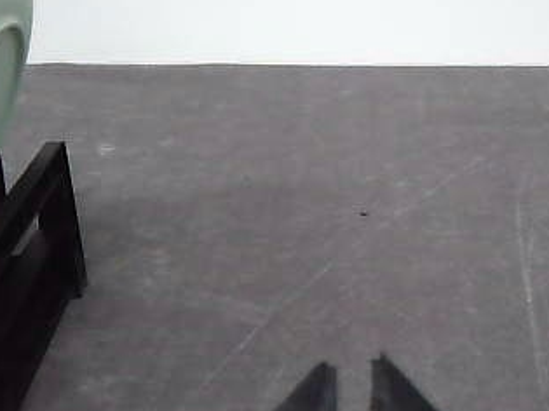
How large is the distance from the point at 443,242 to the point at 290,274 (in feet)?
0.30

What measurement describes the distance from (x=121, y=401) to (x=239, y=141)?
0.27m

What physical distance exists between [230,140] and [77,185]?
0.12m

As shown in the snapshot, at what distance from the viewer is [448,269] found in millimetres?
412

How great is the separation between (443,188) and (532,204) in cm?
5.7

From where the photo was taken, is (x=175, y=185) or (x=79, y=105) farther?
(x=79, y=105)

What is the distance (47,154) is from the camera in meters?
0.36

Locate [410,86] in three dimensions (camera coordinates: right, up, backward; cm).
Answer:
(11.8, 10.4, -67.9)

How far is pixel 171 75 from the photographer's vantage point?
27.74 inches

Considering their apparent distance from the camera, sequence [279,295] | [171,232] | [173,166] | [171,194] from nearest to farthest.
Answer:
1. [279,295]
2. [171,232]
3. [171,194]
4. [173,166]

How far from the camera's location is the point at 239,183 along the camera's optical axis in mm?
509

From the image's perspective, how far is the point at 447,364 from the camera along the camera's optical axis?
34.3cm

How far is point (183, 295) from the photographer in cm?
39.9

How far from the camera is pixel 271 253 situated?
43.2cm

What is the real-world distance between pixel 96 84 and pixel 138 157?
0.526 feet

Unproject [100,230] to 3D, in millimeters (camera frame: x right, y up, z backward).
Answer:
(-98, -14, -458)

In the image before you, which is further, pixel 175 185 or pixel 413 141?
pixel 413 141

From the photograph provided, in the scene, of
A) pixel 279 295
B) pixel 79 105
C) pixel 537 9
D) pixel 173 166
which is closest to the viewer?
pixel 279 295

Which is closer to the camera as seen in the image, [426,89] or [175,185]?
[175,185]

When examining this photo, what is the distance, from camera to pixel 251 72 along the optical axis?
2.328 ft

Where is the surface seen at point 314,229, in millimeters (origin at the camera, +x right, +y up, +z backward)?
(23, -14, -455)

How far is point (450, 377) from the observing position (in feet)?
1.10

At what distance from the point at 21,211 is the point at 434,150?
317mm
